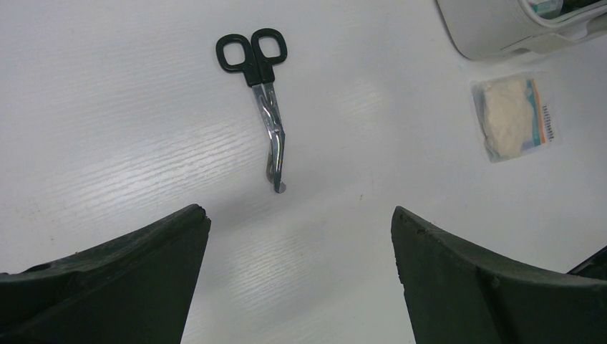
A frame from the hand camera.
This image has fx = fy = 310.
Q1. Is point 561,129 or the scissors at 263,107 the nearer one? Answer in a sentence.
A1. In this photo, of point 561,129 and the scissors at 263,107, the one closer to the camera is the scissors at 263,107.

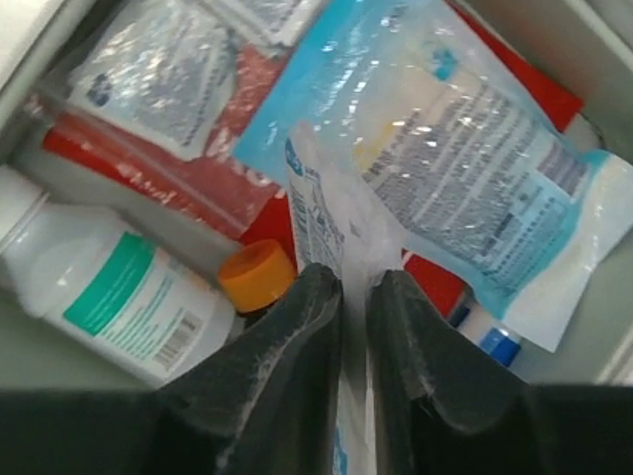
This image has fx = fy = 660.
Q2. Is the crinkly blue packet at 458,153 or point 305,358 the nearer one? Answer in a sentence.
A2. In this photo, of the crinkly blue packet at 458,153 and point 305,358, the one closer to the camera is point 305,358.

